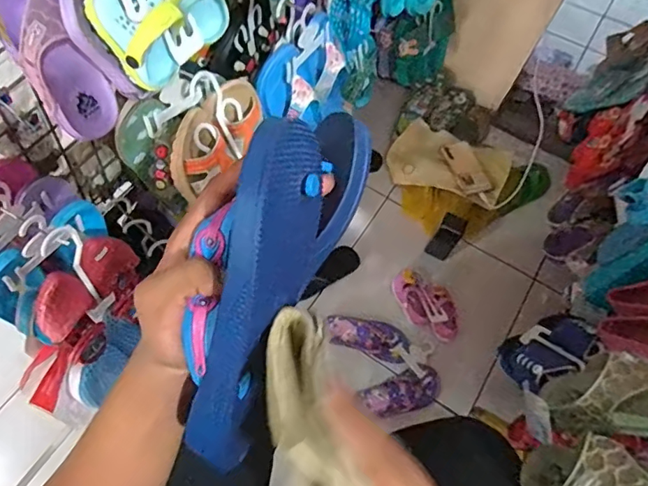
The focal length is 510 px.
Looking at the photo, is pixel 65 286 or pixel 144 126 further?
pixel 144 126

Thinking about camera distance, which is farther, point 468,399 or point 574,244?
point 468,399

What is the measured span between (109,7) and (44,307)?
1.100 feet

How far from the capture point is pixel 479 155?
1.343 metres

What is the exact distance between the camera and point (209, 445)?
12.37 inches

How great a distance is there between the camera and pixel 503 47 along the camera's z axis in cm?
134.4

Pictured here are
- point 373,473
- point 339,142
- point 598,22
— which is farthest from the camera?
point 598,22

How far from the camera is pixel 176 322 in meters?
0.298

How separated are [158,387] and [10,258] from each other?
32.5 centimetres

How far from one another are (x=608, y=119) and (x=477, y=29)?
0.416 meters

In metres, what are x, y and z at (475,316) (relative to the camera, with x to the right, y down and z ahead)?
(0.342, 0.171, 1.273)

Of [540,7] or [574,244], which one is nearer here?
[574,244]

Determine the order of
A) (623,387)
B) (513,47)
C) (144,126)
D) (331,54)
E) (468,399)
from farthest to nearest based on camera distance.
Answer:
1. (513,47)
2. (468,399)
3. (331,54)
4. (144,126)
5. (623,387)

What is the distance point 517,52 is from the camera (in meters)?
1.344

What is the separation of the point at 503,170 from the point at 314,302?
57.2 cm

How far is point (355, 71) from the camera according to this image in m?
1.167

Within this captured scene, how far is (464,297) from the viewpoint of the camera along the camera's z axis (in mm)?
1292

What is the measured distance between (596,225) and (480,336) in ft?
1.264

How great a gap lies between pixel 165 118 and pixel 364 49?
2.193ft

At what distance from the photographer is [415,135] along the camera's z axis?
1.364 metres

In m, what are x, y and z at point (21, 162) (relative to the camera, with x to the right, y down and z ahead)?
(-0.410, -0.109, 0.632)

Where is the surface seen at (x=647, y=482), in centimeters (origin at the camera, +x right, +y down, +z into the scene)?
(23.5, 17.7, 42.9)

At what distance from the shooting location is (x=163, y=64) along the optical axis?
0.461 metres
